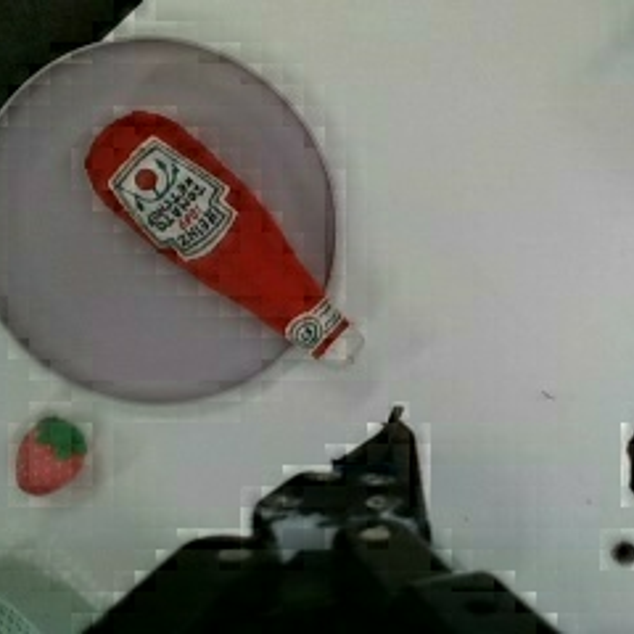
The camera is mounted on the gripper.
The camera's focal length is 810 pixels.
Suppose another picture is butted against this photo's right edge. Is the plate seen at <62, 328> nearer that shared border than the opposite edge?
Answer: No
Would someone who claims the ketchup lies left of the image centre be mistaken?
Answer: No
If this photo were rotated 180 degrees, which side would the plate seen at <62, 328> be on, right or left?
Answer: Right
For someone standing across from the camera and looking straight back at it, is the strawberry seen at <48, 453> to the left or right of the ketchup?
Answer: Right
